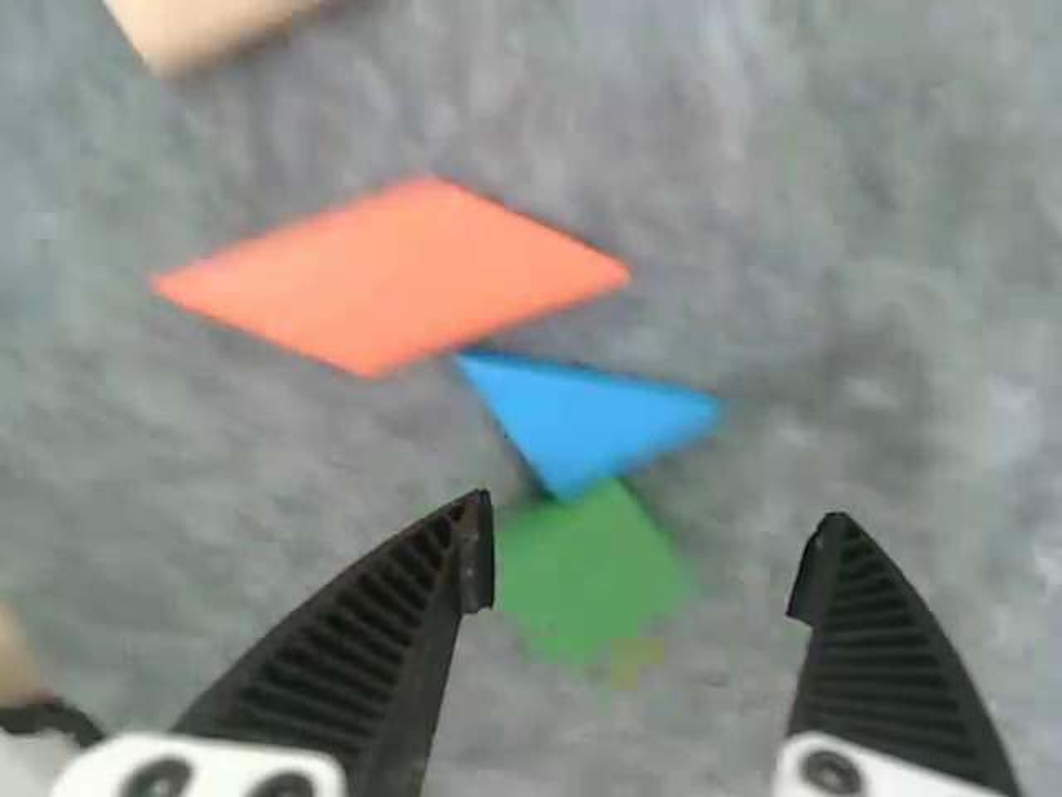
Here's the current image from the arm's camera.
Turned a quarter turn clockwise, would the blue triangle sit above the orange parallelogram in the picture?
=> no
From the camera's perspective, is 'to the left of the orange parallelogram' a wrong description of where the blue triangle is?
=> yes
